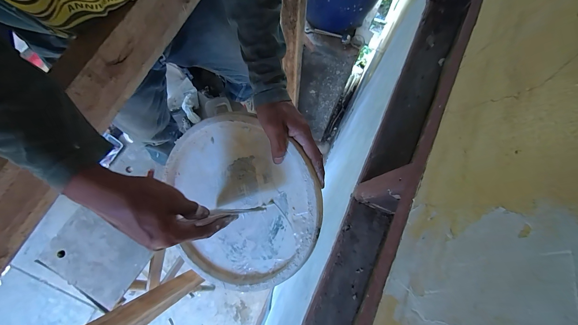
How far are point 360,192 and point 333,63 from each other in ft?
3.469

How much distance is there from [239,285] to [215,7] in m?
0.571

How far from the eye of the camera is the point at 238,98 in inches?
42.56

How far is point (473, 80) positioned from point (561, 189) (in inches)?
7.67

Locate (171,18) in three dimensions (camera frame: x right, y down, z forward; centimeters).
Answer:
(-19.9, -24.4, 42.0)

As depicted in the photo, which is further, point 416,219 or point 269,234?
point 269,234

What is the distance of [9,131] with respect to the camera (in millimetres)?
229

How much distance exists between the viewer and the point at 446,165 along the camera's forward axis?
28.3 cm

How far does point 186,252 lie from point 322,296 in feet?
1.168

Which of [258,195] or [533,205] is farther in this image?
[258,195]

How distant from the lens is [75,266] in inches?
41.30

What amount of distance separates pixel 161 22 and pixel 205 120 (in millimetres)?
173

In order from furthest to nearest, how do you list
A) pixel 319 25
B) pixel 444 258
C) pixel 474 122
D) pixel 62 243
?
1. pixel 319 25
2. pixel 62 243
3. pixel 474 122
4. pixel 444 258

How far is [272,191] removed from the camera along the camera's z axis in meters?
0.403

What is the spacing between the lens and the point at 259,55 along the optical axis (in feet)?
1.158

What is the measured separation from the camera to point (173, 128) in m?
0.850

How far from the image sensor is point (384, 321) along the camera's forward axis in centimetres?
26.8

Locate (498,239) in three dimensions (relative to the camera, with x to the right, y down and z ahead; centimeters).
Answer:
(15.1, 5.5, 17.8)

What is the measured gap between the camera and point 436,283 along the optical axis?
0.218 m

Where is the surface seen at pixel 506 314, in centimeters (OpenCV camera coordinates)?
(13.1, 9.1, 14.9)

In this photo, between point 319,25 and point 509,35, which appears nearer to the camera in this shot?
point 509,35

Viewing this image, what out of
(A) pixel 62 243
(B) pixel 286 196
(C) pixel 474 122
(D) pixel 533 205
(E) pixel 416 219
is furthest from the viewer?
(A) pixel 62 243

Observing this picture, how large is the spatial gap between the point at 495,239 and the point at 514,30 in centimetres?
23.9
